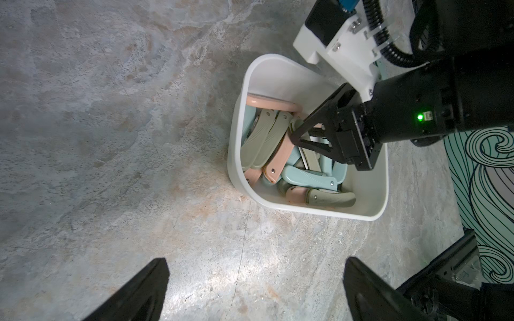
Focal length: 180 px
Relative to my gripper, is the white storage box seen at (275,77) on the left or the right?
right
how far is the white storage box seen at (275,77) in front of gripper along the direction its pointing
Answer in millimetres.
191
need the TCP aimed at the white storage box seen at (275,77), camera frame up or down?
up
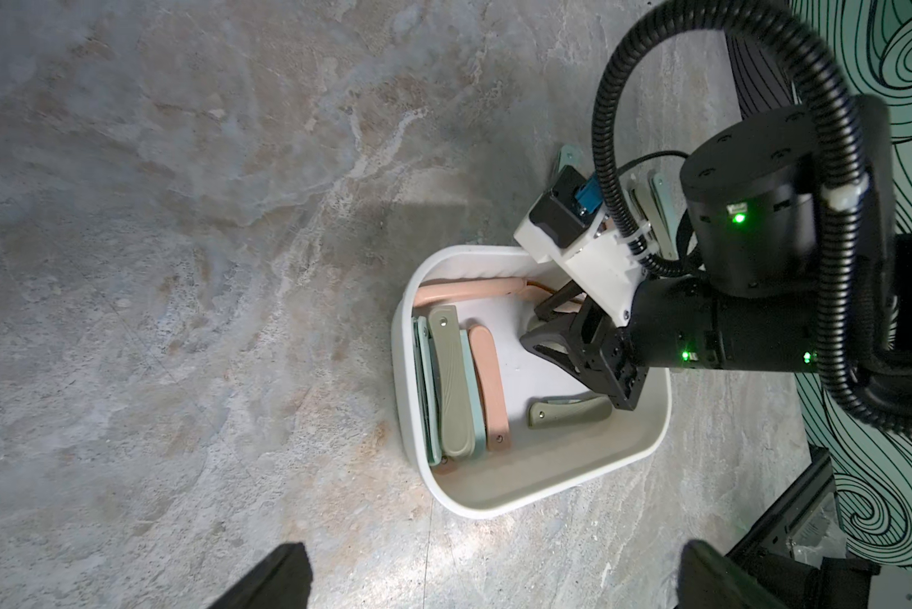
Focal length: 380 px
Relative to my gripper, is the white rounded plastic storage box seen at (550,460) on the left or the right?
right
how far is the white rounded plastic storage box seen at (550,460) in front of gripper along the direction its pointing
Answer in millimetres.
173
